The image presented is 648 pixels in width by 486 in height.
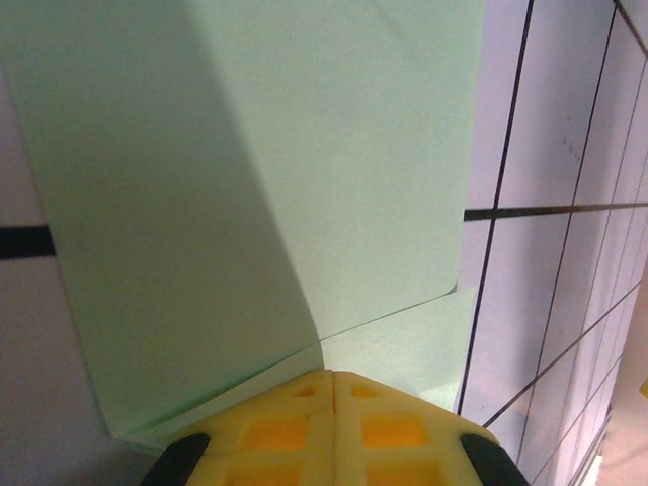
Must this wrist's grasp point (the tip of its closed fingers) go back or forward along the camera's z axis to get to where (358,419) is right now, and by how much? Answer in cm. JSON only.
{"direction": "back", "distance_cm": 2.4}

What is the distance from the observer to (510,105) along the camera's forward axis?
133 millimetres

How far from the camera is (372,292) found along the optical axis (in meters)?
0.10

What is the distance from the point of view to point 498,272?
15.6 centimetres

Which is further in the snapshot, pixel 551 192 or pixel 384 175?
pixel 551 192

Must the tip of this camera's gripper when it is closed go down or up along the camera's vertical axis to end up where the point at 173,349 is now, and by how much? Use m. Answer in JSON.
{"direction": "up", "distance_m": 0.017}

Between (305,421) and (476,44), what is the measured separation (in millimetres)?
106

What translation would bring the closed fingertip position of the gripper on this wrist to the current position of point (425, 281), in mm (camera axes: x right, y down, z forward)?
(29, -23, 24)

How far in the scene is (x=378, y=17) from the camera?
0.266 ft

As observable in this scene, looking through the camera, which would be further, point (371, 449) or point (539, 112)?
point (539, 112)

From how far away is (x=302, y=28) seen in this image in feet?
0.23

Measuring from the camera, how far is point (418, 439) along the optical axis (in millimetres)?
69

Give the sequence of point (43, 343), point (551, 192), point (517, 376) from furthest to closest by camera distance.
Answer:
point (517, 376), point (551, 192), point (43, 343)

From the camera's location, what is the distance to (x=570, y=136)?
0.18 meters

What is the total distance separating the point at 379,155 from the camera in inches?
3.56

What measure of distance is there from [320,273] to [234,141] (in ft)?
0.11

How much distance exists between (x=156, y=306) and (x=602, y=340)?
447 millimetres

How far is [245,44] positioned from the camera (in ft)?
0.20

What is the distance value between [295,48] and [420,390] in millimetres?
108

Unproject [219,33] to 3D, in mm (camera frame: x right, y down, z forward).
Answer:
(-15, -31, 59)

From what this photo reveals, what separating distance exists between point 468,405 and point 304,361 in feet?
0.35

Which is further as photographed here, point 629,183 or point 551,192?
point 629,183

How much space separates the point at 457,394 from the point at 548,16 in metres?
0.14

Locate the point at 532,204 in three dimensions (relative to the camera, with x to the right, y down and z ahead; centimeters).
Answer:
(8.8, -1.7, 16.6)

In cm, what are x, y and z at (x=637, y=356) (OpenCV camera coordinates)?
(43.8, 15.5, 55.1)

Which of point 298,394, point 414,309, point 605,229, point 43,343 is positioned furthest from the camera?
point 605,229

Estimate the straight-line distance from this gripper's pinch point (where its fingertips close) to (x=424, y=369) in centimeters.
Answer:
4.7
